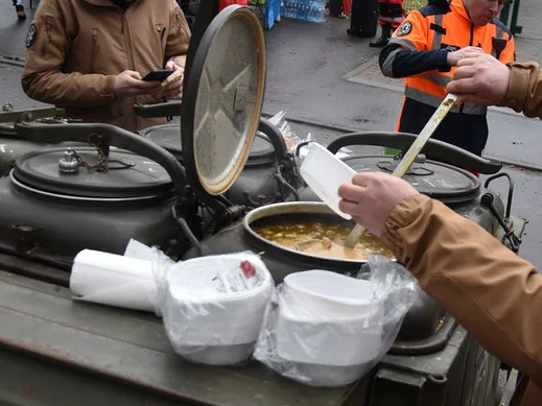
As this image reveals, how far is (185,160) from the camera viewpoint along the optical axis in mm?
2137

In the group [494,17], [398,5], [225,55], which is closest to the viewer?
[225,55]

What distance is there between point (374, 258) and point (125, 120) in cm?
187

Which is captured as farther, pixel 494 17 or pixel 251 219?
pixel 494 17

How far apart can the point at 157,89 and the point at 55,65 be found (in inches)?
21.5

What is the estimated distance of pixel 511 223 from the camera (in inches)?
125

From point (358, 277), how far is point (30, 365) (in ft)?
2.53

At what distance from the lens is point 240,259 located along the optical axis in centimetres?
195

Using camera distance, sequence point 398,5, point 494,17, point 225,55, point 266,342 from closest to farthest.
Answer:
point 266,342 < point 225,55 < point 494,17 < point 398,5

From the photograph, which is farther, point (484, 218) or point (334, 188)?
point (484, 218)

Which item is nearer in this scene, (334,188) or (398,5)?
(334,188)

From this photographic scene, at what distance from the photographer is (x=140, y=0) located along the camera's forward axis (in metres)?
3.65

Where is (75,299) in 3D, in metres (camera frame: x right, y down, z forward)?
(-0.47, 0.23, 2.17)

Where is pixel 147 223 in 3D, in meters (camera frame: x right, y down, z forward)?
(-0.33, 0.05, 2.34)

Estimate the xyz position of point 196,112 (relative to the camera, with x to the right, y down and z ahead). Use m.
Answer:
(-0.18, -0.22, 2.13)

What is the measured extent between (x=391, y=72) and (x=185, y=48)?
1.35 m

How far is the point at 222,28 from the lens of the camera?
218 cm

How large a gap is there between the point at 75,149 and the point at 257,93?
59 centimetres

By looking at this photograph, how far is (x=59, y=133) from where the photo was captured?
2.61 meters

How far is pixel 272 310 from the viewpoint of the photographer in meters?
1.90

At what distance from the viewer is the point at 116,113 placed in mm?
3573

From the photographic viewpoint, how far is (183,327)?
1.86m

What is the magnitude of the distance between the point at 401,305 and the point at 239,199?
88 cm
